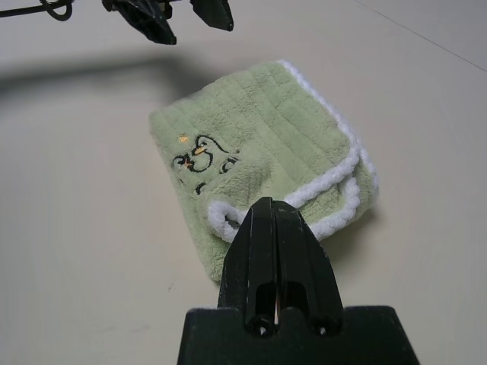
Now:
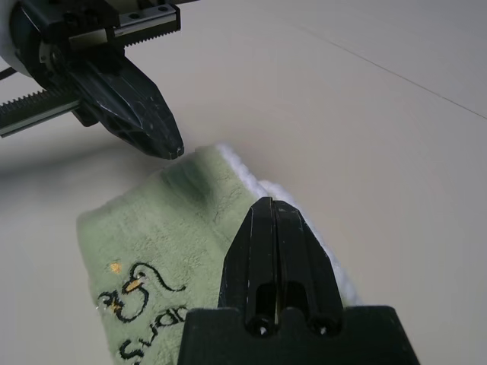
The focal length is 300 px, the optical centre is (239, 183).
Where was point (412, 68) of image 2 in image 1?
[448, 37]
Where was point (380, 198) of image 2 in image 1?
[401, 133]
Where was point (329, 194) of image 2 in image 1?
[357, 125]
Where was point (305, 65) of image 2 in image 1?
[346, 25]
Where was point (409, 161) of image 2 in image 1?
[431, 110]
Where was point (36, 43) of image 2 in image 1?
out of view
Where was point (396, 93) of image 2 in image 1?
[428, 57]
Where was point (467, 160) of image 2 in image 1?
[486, 115]
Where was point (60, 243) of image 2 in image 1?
[132, 134]
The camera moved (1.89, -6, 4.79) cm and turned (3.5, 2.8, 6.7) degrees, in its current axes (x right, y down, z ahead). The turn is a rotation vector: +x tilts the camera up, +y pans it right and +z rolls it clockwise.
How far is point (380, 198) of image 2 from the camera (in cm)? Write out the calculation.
Same point in image 1: (401, 133)
Lens distortion: small
Without the rotation = (401, 133) rotated by (-3.5, -2.8, -6.7) degrees = (375, 136)
Parallax in y = 136 - 198 = -62 px
Pixels from centre = 136 - 183 = -47 px
Depth = (focal length × move down - pixels from centre × move ahead) / parallax = (300 × (-6) - (-47) × 4.79) / (-62) = (-1800 - (-225.13)) / (-62) = -1574.87 / (-62) = 25.4 cm
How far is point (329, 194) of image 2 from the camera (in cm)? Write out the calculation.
Same point in image 1: (357, 125)
Lens distortion: small
Without the rotation = (357, 125) rotated by (-3.5, -2.8, -6.7) degrees = (333, 132)
Parallax in y = 132 - 194 = -62 px
Pixels from centre = 132 - 183 = -51 px
Depth = (focal length × move down - pixels from centre × move ahead) / parallax = (300 × (-6) - (-51) × 4.79) / (-62) = (-1800 - (-244.29)) / (-62) = -1555.71 / (-62) = 25.1 cm
